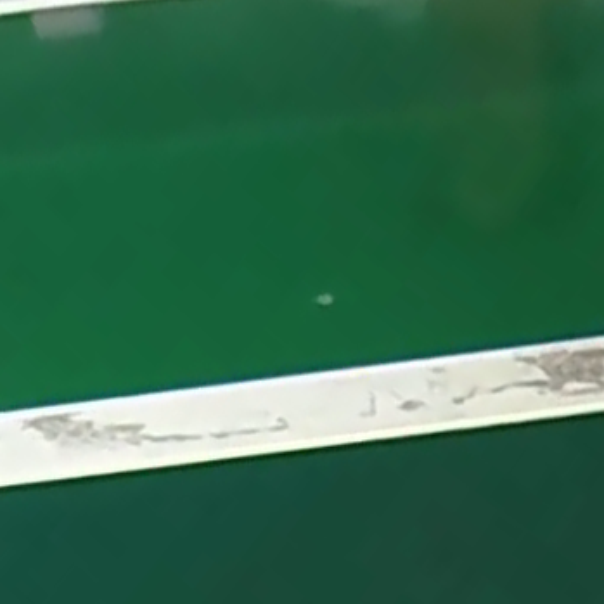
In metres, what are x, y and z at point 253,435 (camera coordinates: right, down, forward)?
(-0.020, 0.055, 0.471)

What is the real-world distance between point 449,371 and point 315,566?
0.322ft

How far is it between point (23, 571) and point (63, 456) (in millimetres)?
50

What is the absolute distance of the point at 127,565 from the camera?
0.474 metres

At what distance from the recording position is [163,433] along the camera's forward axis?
1.554 feet

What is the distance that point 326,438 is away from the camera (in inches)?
18.51

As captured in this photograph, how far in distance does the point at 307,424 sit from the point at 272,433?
1.5 cm

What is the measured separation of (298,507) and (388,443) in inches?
1.80

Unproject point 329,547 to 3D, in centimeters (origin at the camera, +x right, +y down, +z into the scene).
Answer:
(1.1, 10.0, 47.1)

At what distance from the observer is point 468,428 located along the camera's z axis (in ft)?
1.534

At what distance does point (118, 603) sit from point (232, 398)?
96 millimetres

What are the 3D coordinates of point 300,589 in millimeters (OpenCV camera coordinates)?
(-1, 118, 474)

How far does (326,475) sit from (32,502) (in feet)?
0.399

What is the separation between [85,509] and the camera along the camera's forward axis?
47.1 cm

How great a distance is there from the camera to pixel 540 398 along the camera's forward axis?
1.561ft

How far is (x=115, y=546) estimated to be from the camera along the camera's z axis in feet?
1.552

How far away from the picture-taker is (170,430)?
475 mm

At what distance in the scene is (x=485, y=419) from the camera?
470mm
